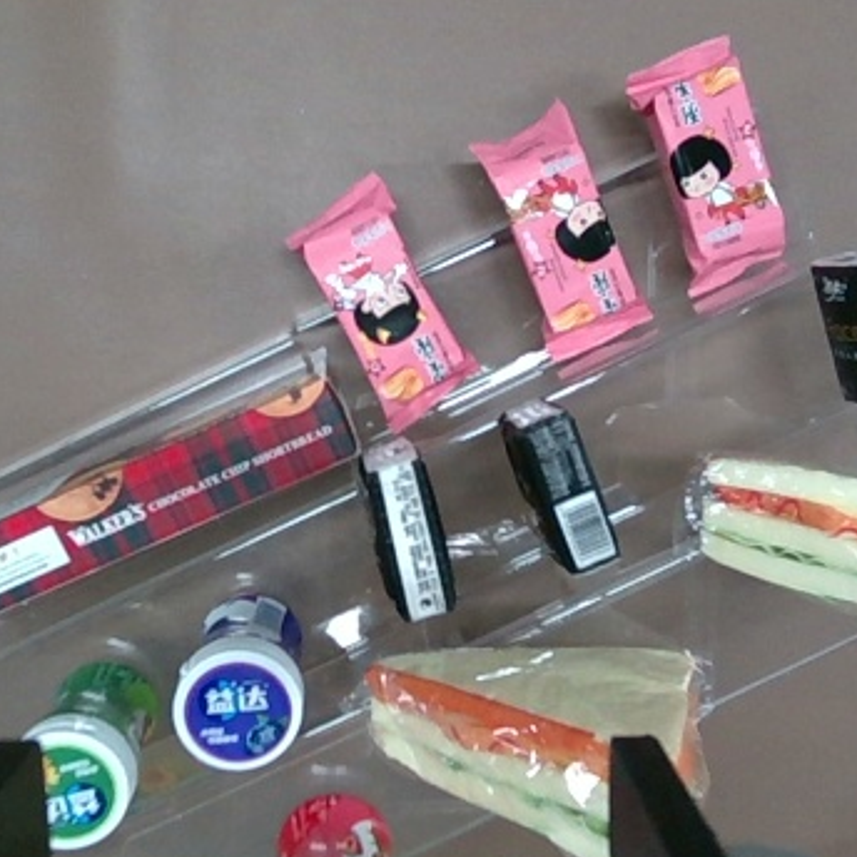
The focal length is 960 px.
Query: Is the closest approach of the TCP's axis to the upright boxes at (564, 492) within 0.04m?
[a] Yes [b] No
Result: b
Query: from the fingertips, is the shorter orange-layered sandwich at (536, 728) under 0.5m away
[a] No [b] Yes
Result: b
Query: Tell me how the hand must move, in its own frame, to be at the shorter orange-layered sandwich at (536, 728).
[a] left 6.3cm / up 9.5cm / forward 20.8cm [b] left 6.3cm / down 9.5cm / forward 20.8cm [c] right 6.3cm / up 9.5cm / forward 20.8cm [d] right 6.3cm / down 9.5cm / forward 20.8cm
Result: d
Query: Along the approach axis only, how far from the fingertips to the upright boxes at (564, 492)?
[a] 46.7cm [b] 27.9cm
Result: b
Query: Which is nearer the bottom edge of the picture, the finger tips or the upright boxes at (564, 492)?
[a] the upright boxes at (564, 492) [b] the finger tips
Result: b
